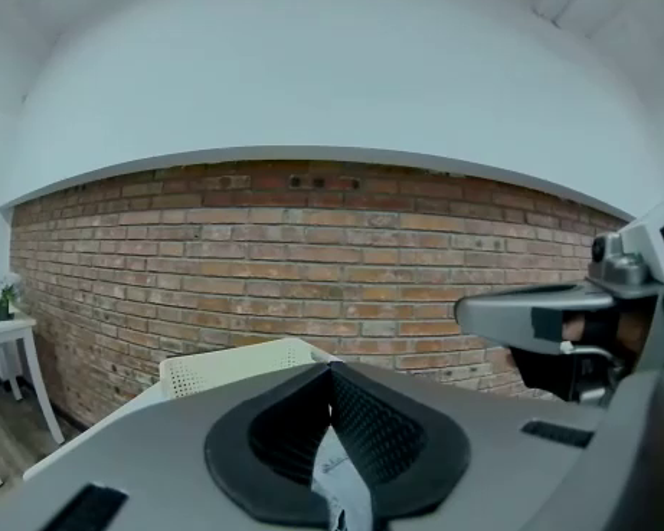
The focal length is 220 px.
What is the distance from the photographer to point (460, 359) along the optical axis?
26.89 inches

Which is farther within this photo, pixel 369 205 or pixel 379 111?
pixel 369 205

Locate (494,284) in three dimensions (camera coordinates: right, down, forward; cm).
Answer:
(59.4, 6.9, 68.6)

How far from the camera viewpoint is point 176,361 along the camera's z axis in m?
0.403

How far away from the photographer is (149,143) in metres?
0.521

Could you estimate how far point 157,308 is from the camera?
668mm

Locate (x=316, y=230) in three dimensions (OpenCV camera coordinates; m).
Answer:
(-0.050, -0.110, 0.678)

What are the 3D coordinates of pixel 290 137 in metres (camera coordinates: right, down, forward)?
(-0.112, -0.347, 0.529)

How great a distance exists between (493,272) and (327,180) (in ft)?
2.208

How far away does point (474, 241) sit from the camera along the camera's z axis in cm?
68.6

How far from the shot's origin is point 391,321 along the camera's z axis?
2.228ft

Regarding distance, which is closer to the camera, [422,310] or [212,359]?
[212,359]

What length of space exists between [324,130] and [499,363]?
1020mm

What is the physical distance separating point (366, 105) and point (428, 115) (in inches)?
7.25

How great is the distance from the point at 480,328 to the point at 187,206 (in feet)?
2.804

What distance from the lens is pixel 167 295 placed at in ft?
2.195

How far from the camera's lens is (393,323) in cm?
67.9

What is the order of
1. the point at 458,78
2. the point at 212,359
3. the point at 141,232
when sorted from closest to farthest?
the point at 212,359, the point at 458,78, the point at 141,232

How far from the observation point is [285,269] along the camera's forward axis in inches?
26.61

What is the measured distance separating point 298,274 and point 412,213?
1.380ft

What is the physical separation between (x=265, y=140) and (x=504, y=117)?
77.2cm

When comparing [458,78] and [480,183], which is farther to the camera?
[480,183]

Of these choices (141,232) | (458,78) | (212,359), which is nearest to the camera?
(212,359)
